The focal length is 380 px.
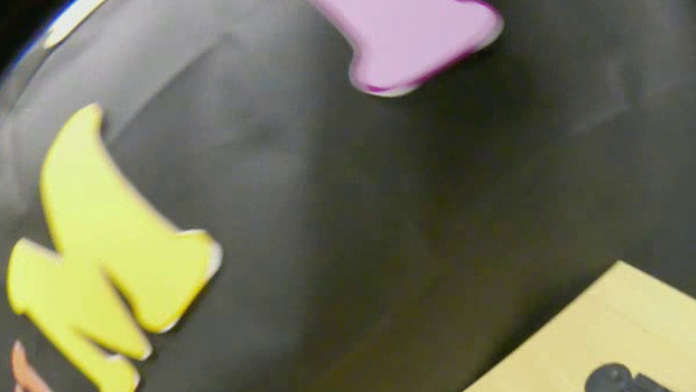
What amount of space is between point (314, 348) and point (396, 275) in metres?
0.132

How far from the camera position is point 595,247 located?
0.378 meters

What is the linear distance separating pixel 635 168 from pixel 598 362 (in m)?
0.273

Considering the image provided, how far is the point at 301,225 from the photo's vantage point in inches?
14.52

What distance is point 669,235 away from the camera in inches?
14.08

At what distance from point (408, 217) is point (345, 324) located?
0.481 feet

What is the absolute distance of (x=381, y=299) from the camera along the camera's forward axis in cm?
38.3

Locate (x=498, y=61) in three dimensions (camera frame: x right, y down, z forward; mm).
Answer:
(138, -170, 354)

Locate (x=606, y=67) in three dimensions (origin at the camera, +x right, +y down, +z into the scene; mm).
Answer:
(271, -197, 345)

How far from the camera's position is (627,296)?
0.322 metres

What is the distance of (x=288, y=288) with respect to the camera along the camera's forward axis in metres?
0.376

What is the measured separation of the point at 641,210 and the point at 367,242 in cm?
34.1

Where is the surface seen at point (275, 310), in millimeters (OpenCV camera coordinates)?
(-82, 129, 380)

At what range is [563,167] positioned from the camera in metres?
0.365

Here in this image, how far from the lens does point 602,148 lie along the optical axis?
359 millimetres

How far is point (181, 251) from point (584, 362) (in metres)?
0.461

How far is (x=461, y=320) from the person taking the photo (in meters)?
0.393

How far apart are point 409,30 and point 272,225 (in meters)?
0.255
